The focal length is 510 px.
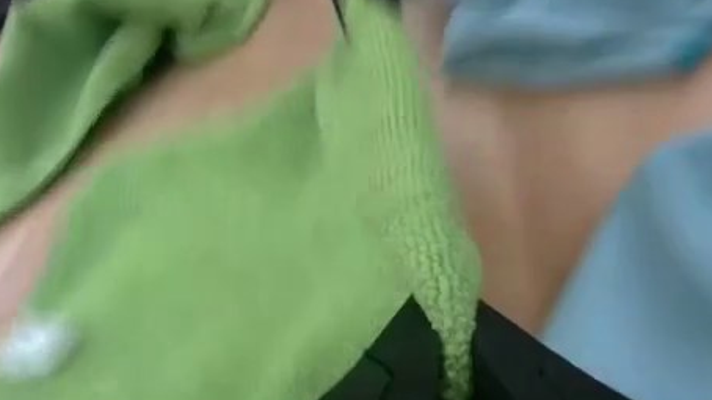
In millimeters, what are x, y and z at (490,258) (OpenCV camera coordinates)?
(45, 20, 167)

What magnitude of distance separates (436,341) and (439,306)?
1.4 cm

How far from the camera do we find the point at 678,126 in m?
0.18

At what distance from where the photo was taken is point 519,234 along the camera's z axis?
17.0cm

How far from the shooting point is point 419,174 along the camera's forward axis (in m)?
0.11

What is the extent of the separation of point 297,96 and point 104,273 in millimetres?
116

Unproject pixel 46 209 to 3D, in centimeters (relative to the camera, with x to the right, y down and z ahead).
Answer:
(-16.1, 0.5, 27.7)

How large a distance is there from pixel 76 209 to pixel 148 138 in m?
0.06

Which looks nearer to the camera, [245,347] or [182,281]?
[245,347]

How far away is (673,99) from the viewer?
0.19 m

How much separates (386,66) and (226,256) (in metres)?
0.11

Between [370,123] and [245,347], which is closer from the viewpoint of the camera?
[370,123]

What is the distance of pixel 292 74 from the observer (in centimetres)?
29.7

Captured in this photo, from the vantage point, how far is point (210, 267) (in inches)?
7.84

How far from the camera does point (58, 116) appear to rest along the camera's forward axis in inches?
12.24

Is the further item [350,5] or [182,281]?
[182,281]

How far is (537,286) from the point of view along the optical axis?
15.4 cm

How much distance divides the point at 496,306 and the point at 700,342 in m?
0.06

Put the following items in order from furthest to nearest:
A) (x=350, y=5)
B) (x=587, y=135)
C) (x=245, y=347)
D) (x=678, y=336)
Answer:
(x=587, y=135) > (x=245, y=347) > (x=350, y=5) > (x=678, y=336)

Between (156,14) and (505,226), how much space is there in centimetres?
26.4

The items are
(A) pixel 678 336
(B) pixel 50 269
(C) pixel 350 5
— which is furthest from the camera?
(B) pixel 50 269

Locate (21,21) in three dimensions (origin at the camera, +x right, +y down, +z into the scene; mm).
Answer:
(-191, -102, 310)

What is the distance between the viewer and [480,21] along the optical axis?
0.23 meters
